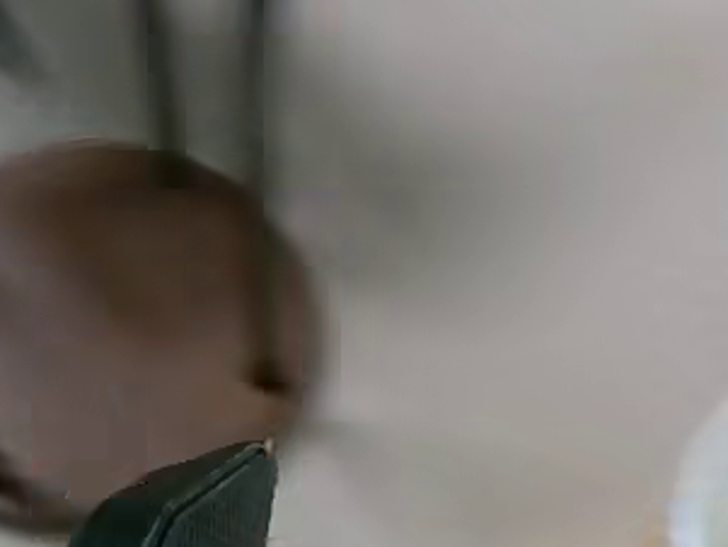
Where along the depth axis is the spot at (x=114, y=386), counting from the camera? 23.5 cm
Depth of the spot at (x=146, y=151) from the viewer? 27.3 cm
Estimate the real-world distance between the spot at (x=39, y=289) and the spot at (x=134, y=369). 3.2 cm
